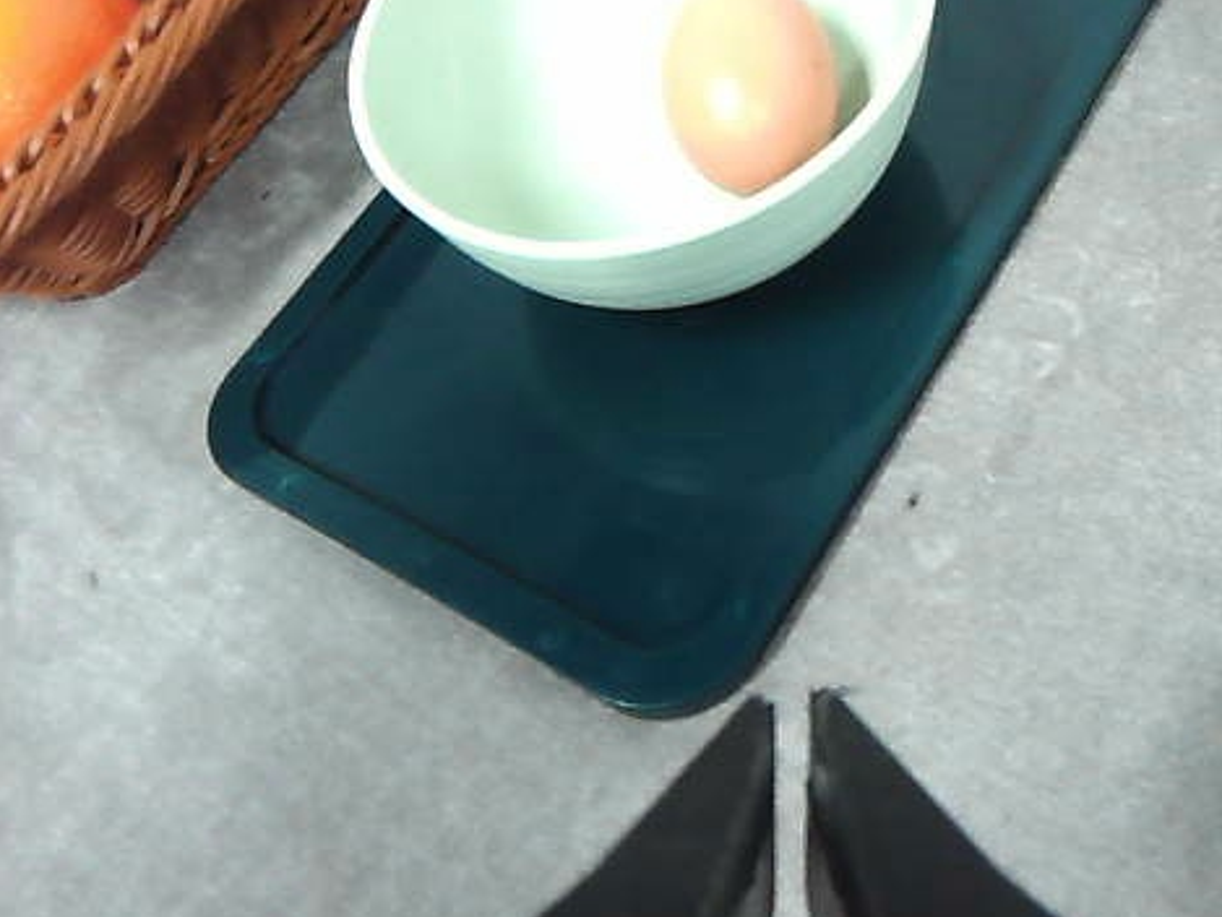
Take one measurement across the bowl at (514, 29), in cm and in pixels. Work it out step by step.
Real size ≈ 12.7 cm
Edges: (350, 69), (921, 69)
Apparent size = 921 - 350 = 571 px
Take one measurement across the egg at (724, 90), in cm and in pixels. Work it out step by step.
Real size ≈ 4.3 cm
Edges: (667, 119), (828, 38)
Apparent size = √((828 - 667)² + (119 - 38)²) = 180 px
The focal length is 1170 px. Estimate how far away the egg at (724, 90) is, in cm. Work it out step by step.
Depth = focal length × real size / apparent size = 1170 × 4.3 / 180 = 27.9 cm
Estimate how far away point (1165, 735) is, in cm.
23.2
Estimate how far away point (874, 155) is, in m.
0.25
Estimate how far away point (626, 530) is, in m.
0.27
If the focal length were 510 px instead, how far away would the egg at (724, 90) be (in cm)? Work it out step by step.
Depth = focal length × real size / apparent size = 510 × 4.3 / 180 = 12.2 cm
